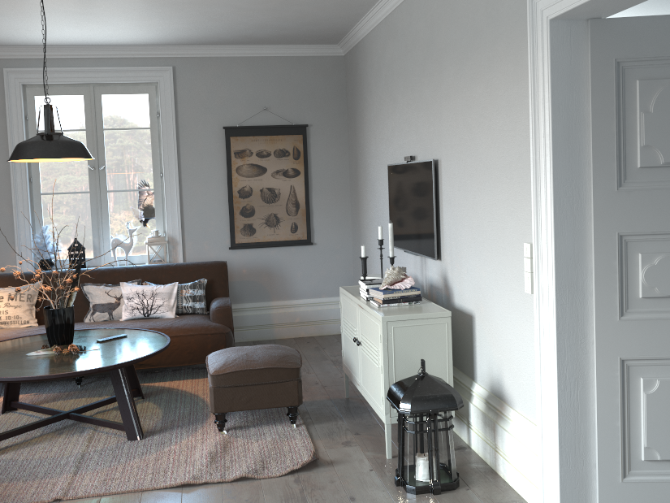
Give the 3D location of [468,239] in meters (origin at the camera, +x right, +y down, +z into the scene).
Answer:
(0.72, -0.07, 3.89)

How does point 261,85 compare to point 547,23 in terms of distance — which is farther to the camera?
point 261,85

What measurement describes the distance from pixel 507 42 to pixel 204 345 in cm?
326

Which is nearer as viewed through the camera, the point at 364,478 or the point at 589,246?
the point at 589,246

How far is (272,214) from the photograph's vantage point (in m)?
6.74

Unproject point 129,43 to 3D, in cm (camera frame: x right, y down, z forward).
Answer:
(-179, -182, 624)

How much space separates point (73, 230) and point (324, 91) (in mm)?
2632

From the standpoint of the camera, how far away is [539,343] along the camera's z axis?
9.98ft

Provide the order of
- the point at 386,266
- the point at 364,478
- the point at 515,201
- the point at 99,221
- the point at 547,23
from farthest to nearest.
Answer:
the point at 99,221 > the point at 386,266 > the point at 364,478 > the point at 515,201 > the point at 547,23

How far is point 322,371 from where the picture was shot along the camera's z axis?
221 inches

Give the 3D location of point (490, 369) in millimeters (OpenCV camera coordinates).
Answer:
(792, 601, 3699)

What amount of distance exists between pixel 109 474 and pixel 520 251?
92.9 inches

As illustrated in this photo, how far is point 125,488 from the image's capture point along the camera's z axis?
3.55 metres

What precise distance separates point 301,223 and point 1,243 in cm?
267

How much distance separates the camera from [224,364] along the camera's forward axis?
14.0 feet

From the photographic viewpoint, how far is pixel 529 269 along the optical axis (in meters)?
3.09

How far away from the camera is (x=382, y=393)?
150 inches

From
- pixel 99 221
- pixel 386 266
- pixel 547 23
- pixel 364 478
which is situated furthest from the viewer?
pixel 99 221

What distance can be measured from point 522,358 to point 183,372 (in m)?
3.20

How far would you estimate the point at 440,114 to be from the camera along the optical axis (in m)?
4.20

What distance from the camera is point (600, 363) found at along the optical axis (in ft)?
9.70

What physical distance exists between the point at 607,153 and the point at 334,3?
286 centimetres

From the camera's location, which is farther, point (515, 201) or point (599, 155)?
point (515, 201)
